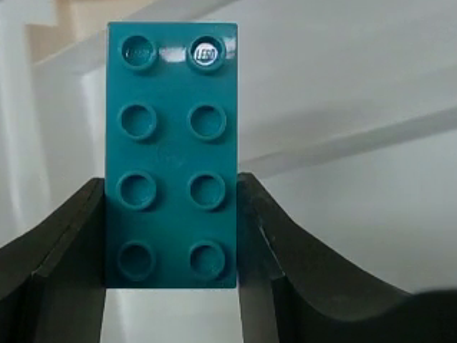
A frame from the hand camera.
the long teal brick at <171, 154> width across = 3 cm
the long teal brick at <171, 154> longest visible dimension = 6 cm
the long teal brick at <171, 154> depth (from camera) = 13 cm
